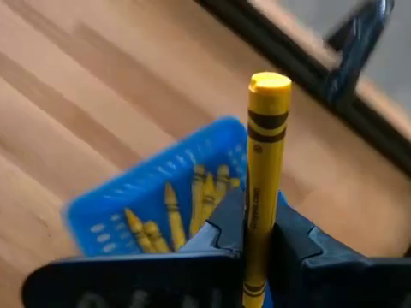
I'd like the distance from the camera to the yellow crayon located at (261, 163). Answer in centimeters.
I'd estimate 6.2cm.

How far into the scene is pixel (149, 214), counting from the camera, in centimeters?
20.5cm or so.

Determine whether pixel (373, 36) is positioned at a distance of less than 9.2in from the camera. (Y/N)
Y

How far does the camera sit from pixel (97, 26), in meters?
Approximately 0.220m.

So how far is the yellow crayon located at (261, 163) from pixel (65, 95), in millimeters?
~200mm

